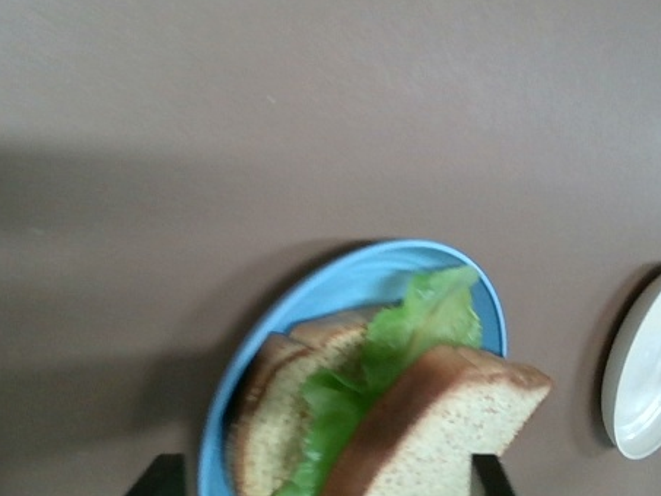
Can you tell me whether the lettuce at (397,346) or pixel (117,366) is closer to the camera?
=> That would be pixel (117,366).
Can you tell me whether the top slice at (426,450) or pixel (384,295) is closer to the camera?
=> That would be the top slice at (426,450).
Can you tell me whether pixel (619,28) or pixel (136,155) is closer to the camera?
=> That would be pixel (136,155).
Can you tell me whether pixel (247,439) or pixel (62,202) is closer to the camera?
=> That would be pixel (62,202).
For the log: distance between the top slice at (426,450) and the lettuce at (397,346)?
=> Around 6.5 cm, point to point.
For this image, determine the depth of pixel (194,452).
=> Maybe 26.0 cm.
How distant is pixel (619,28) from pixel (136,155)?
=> Just about 32.4 cm.
